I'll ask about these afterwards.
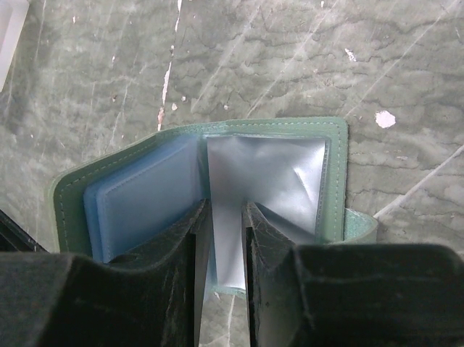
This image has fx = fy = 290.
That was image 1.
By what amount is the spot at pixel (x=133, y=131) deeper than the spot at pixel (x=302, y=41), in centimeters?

6.5

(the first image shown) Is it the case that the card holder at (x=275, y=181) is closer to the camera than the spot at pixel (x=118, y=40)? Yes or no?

yes

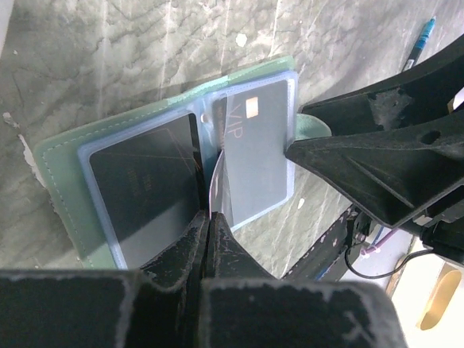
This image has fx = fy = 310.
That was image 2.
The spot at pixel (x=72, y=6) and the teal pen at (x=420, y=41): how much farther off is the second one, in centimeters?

25.0

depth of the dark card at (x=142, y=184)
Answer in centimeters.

14.3

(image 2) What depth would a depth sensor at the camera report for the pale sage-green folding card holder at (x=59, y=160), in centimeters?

11.7

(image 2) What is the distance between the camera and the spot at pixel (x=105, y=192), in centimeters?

13.1

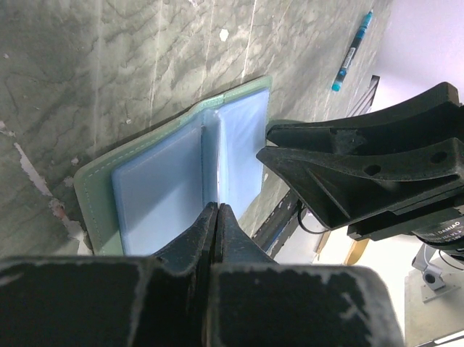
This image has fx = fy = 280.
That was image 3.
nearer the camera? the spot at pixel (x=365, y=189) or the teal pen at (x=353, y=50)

spot at pixel (x=365, y=189)

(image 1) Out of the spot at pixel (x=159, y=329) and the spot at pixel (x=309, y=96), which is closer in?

spot at pixel (x=159, y=329)

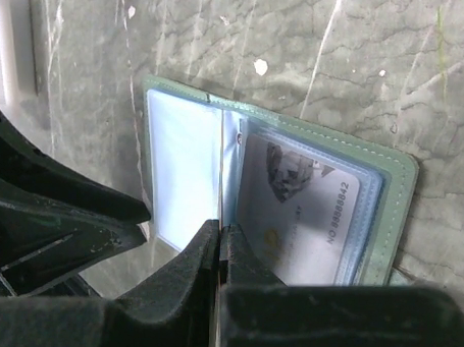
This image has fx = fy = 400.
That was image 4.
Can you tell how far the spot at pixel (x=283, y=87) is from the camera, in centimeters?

16.1

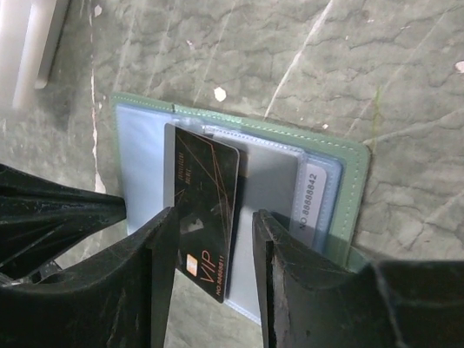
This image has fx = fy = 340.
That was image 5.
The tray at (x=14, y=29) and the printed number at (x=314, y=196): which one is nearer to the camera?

printed number

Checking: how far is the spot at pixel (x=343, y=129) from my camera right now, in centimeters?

12.9

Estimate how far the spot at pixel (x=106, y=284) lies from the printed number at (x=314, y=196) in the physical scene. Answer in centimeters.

9.6

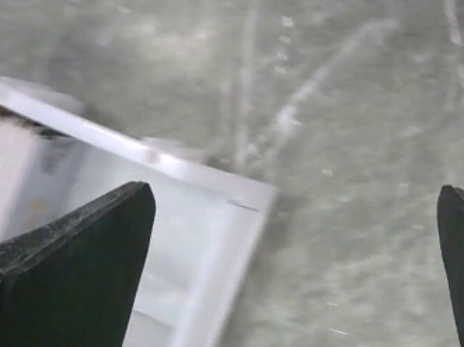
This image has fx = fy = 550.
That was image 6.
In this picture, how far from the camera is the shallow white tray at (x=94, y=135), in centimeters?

28.7

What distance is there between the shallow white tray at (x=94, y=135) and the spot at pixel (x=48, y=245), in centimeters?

18.9

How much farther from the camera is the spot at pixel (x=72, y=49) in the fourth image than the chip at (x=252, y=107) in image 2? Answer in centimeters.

14.1

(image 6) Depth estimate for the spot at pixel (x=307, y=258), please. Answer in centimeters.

34.0

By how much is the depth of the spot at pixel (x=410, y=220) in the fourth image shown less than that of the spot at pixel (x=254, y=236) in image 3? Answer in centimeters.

19.9

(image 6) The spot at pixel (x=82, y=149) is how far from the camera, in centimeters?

37.1

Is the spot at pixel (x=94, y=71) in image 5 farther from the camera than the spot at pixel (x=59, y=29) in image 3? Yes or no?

yes

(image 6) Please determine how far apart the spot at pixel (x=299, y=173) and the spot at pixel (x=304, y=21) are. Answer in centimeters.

9.5

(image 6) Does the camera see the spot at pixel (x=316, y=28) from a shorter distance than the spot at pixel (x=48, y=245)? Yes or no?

no

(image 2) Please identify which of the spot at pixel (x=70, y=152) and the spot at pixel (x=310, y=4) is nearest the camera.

spot at pixel (x=70, y=152)

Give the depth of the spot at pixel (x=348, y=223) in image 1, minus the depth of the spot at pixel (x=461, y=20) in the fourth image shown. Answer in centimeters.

2.4

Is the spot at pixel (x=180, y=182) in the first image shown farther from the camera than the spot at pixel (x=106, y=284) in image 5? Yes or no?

yes

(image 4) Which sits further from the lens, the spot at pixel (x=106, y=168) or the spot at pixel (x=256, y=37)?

spot at pixel (x=106, y=168)

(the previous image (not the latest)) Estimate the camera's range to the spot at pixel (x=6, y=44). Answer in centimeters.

21.3

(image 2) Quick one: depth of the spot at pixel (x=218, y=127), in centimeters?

16.7

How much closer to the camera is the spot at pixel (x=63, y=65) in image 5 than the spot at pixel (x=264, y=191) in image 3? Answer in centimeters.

4.9

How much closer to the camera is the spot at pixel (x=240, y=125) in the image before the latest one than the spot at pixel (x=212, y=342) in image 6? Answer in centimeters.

16.6

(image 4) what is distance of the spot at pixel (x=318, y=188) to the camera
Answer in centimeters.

15.5

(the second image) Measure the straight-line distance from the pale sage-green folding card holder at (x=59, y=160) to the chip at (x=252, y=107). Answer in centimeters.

10.4

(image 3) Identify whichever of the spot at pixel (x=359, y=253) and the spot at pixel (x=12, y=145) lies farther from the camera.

spot at pixel (x=359, y=253)

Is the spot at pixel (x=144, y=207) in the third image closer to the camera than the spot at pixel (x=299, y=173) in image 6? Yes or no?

yes

